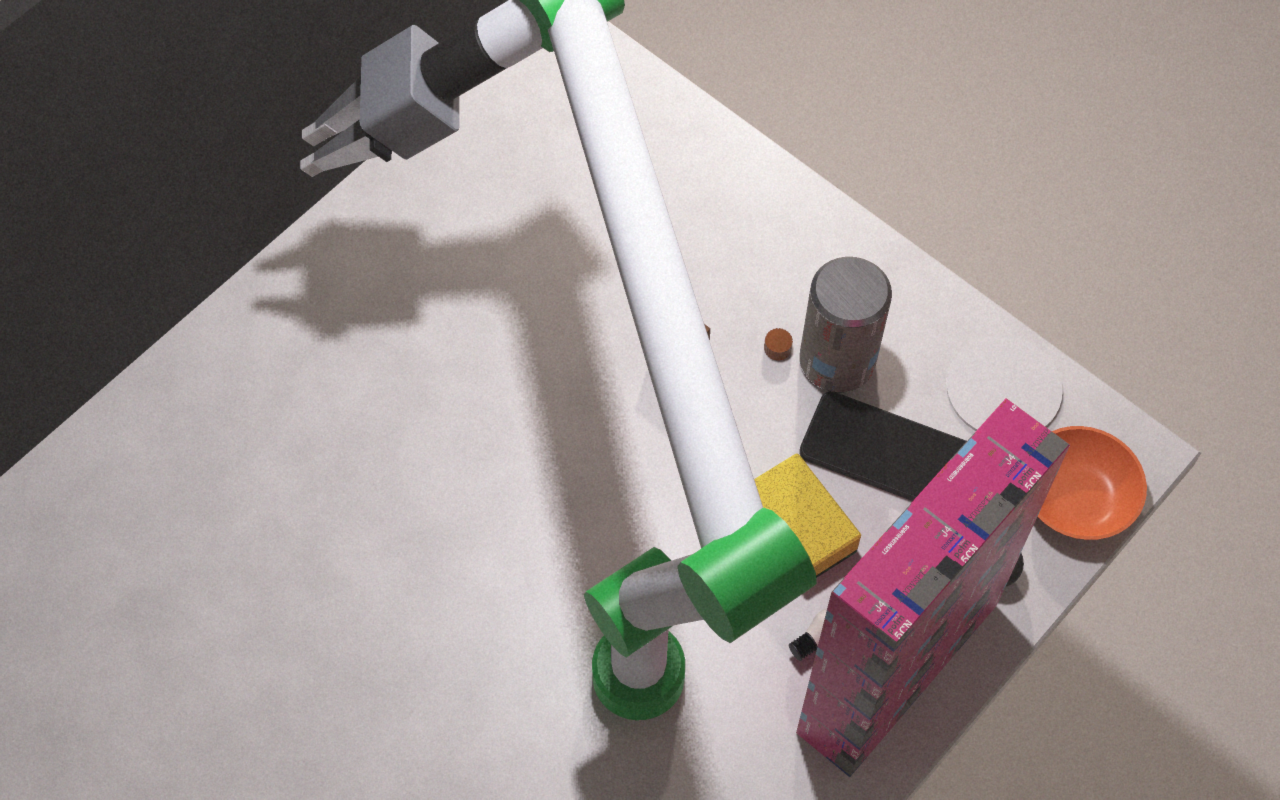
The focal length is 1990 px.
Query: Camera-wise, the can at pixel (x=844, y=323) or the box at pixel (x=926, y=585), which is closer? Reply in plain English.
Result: I'd say the box.
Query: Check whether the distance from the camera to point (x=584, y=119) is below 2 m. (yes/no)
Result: Yes.
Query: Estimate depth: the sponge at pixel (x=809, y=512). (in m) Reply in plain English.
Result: It's roughly 1.61 m from the lens.
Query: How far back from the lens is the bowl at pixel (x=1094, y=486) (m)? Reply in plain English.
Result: 1.66 m, roughly.
